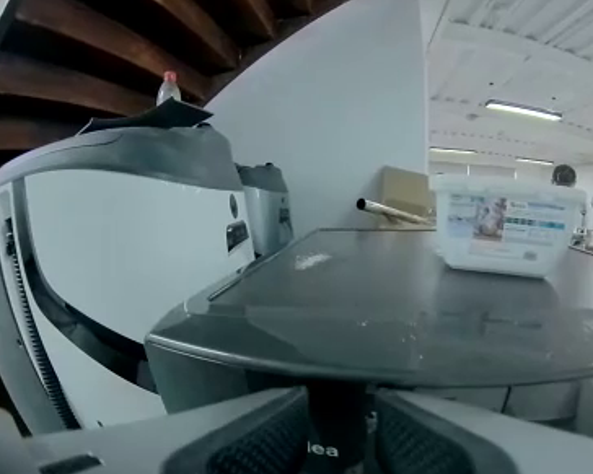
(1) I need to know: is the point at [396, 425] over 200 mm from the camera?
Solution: No.
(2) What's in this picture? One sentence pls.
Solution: A wide-angle indoor view over a dark grey top holding a plastic tub, with white and grey machines on the left under brown wooden steps and a white wall behind.
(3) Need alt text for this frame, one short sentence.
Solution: A gripper faces a dark grey surface with a labelled, translucent white tub on it.
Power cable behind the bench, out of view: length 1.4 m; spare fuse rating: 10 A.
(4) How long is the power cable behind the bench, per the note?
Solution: 1.4 m
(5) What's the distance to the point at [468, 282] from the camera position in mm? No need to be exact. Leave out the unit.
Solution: 186
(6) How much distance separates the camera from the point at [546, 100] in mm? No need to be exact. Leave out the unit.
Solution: 2188
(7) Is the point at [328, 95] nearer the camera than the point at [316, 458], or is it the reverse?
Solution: point at [316, 458]
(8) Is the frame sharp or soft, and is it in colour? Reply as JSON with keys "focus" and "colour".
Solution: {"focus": "soft", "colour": true}
